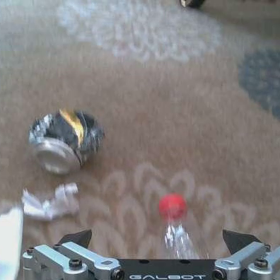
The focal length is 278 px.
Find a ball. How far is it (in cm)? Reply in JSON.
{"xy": [64, 138], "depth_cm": 36.0}
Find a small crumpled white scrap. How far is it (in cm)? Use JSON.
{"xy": [52, 203], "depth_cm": 33.8}
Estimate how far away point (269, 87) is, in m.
0.597
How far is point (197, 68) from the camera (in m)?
0.610
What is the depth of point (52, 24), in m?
0.661
